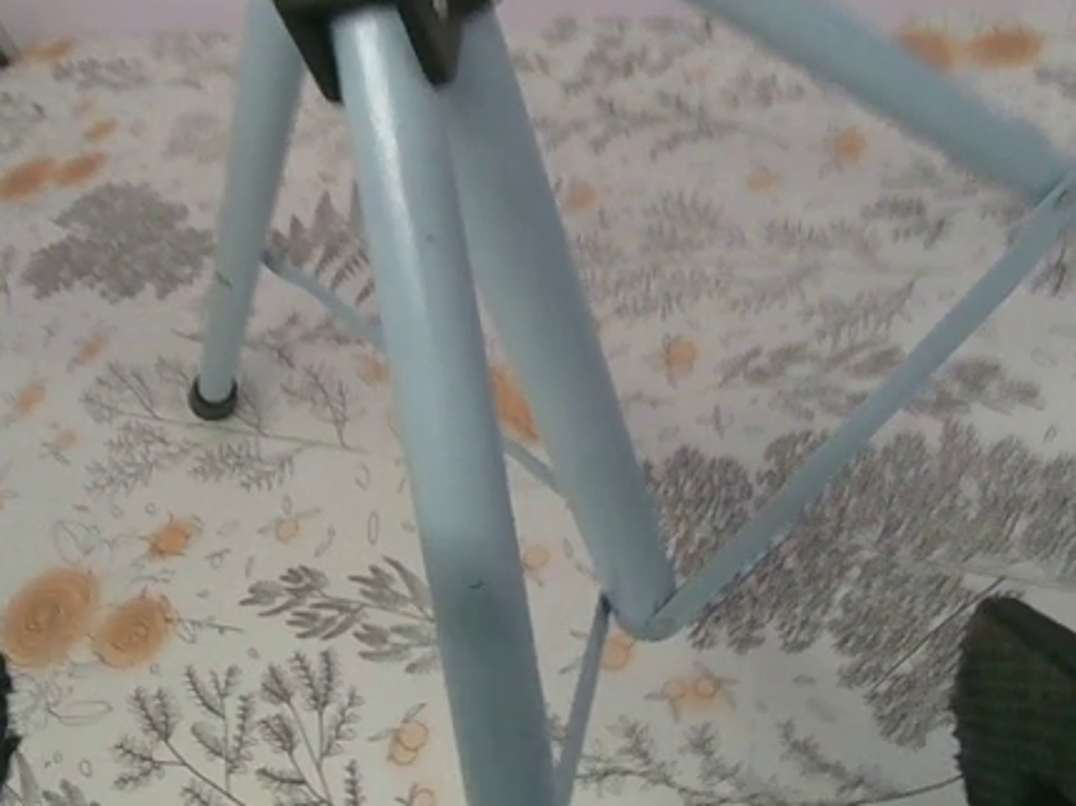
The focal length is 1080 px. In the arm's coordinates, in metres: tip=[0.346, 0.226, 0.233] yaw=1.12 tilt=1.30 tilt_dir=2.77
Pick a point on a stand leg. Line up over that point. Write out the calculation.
Stand leg: at (534, 301)
Spot straight below the gripper: below the image
Error right in the image ≈ -0.005 m
Error up in the image ≈ 0.103 m
Image right, in the arm's axes = (cos(yaw), sin(yaw)) = (cos(1.12), sin(1.12)) = (0.436, 0.900)
Image up, in the arm's axes = (-sin(yaw), cos(yaw)) = (-0.900, 0.436)
Move = error right × image right + error up × image up = -0.005 × (0.436, 0.900) + 0.103 × (-0.900, 0.436) = (-0.095, 0.040) m
Goal = tip + move = (0.346, 0.226) + (-0.095, 0.040) = (0.251, 0.266) m
Length of the move = √((-0.095)² + 0.040²) = 0.103 m
Lined up before moving (within 0.02 m)? 0.103 ≥ 0.02, so no
